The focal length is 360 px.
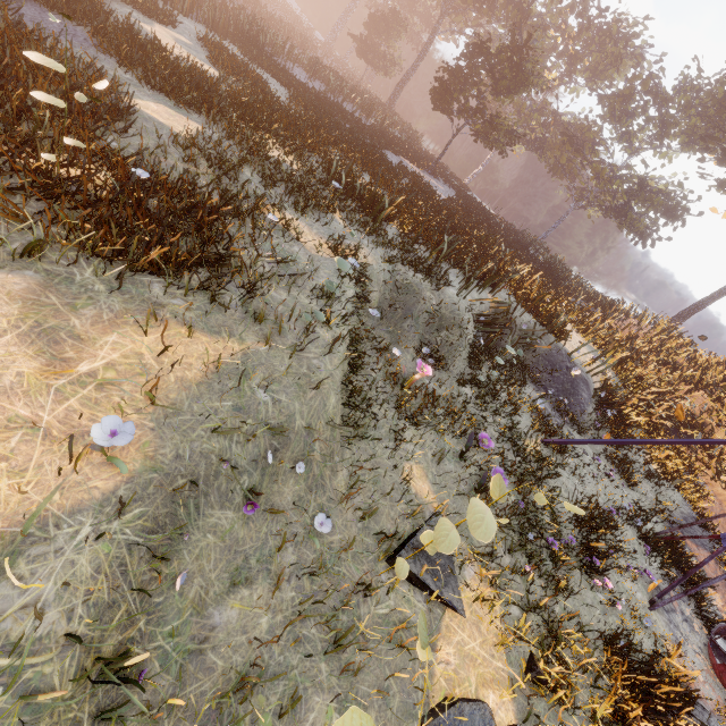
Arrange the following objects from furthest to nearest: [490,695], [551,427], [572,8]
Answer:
[572,8] > [551,427] > [490,695]

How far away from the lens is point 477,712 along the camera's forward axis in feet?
12.8

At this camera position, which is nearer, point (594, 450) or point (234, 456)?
point (234, 456)

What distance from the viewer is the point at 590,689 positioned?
16.6 feet

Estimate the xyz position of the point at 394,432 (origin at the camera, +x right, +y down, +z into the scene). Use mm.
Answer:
(515, 1151, 5988)

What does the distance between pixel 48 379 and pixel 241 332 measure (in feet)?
6.04

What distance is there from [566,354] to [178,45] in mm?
16323

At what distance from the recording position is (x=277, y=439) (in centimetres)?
394

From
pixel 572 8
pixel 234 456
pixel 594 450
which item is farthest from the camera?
pixel 572 8

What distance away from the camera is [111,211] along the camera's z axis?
4.16 m

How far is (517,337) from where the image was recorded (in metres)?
12.6

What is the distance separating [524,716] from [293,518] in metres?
3.57

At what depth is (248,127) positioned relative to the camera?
31.6 feet

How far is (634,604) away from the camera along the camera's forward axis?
6918 millimetres

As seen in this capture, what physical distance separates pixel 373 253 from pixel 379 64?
4190 cm

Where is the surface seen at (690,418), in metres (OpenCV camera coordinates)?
(15.64, 2.63, 17.34)

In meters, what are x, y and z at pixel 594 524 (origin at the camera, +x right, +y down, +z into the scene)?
(5.15, 3.59, 8.06)

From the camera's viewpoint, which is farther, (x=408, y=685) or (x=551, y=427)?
(x=551, y=427)

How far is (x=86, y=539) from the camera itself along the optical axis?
225 cm

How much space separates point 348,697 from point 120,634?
2.18 metres

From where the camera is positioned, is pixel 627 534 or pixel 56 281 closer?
pixel 56 281

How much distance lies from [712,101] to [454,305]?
123 feet

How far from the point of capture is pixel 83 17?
8242 millimetres
